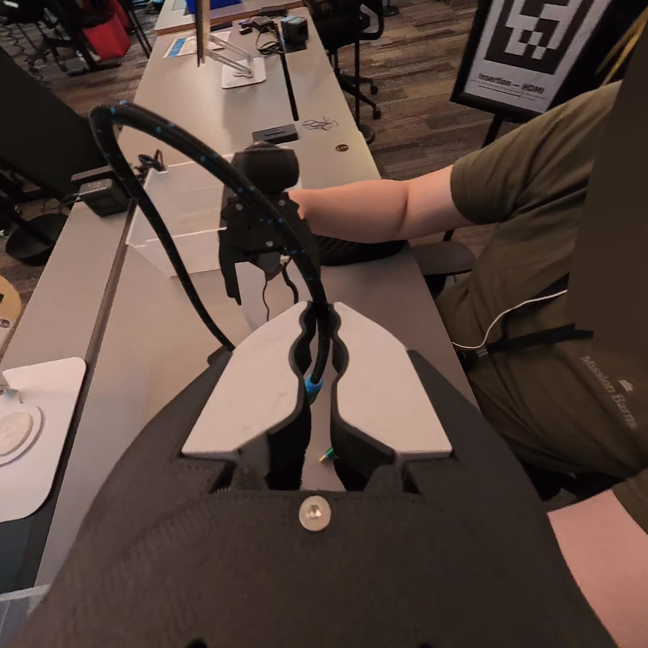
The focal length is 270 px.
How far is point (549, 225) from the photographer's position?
0.323m

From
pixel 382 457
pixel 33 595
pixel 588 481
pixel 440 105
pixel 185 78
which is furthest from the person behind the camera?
pixel 440 105

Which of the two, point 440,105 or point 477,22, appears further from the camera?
point 440,105

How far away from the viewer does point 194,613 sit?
0.039 metres

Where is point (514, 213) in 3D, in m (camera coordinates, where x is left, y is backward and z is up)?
(-0.254, -0.363, 0.147)

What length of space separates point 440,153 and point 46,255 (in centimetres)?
252.2

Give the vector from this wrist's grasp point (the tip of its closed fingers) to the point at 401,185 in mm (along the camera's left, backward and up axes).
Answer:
(-123, -287, 212)

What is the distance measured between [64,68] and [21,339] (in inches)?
182.81

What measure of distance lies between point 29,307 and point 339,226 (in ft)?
2.046

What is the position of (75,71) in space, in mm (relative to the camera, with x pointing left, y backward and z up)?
(2822, -3082, 2860)

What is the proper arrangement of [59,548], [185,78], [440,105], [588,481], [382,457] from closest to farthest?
[382,457] → [59,548] → [588,481] → [185,78] → [440,105]

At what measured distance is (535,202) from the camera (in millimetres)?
330

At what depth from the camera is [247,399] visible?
7.7cm

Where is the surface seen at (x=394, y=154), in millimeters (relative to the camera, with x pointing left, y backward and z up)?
(-473, -1837, 1144)

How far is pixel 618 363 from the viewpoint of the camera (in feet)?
0.860

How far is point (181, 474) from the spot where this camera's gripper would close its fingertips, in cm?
9.9

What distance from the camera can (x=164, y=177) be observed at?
1.833 feet

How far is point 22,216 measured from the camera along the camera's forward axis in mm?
1900

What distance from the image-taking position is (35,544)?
338 millimetres

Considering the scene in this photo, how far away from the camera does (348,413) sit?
2.89 inches

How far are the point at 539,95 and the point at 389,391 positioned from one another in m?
0.884

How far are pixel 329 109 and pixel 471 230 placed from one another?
101.0 centimetres

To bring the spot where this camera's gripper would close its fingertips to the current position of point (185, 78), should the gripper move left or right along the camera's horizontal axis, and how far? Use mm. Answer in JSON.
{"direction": "left", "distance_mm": 546}

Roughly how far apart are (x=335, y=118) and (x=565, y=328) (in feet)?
2.796

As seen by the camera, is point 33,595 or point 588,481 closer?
point 33,595

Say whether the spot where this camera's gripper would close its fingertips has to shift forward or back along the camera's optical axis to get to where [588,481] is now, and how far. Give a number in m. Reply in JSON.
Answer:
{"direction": "forward", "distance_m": 0.294}

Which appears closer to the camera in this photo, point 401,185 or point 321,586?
point 321,586
